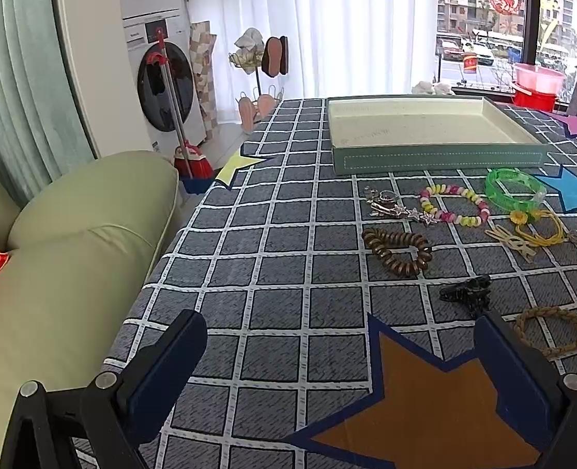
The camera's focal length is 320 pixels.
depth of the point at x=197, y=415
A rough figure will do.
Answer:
17 centimetres.
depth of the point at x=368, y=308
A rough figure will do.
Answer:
21 centimetres.
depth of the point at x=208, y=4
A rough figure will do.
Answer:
168 centimetres.
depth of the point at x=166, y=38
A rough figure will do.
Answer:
138 centimetres.
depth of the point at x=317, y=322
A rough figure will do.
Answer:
21 centimetres.
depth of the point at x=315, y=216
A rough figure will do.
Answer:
30 centimetres.
